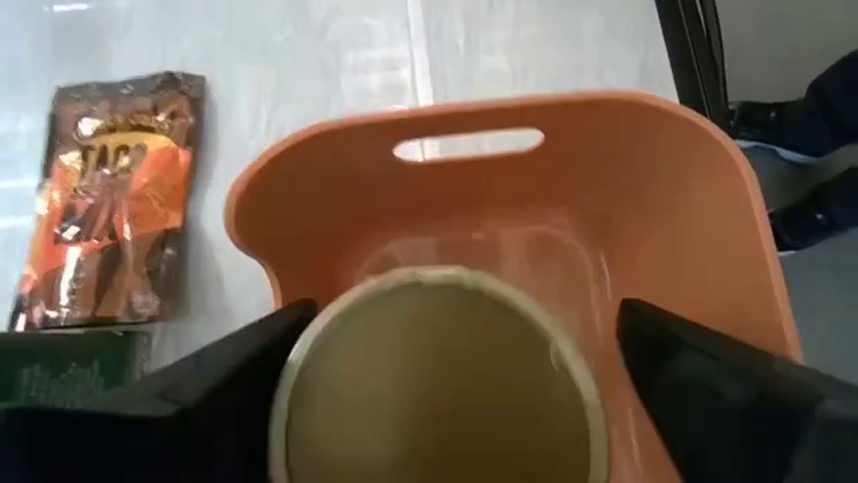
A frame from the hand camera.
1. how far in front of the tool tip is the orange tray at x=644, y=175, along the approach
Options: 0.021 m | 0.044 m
0.044 m
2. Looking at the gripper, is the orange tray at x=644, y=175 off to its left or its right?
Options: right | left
right
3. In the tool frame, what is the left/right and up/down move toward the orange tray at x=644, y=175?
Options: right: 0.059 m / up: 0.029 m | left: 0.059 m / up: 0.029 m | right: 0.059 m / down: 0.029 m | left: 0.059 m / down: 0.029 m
right: 0.059 m / up: 0.029 m
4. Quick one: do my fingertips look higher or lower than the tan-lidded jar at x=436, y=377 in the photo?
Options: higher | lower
higher
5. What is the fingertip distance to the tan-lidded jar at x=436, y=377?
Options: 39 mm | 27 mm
27 mm
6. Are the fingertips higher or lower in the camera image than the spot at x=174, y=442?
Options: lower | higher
higher
